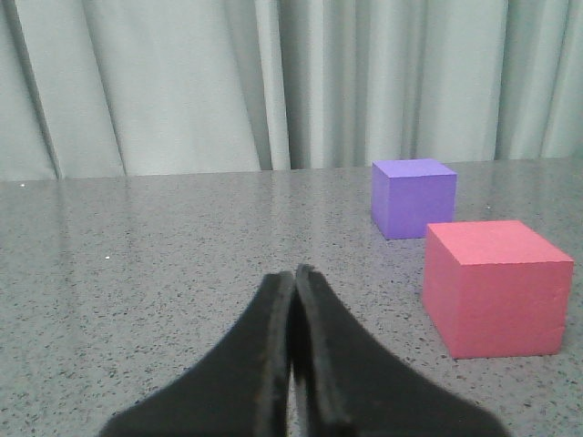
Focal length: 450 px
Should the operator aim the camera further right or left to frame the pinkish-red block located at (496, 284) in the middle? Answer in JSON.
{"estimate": "right"}

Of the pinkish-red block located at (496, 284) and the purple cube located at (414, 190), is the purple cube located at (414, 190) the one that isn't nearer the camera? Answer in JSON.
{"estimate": "yes"}

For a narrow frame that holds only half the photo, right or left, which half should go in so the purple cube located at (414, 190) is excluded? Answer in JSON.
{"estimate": "left"}

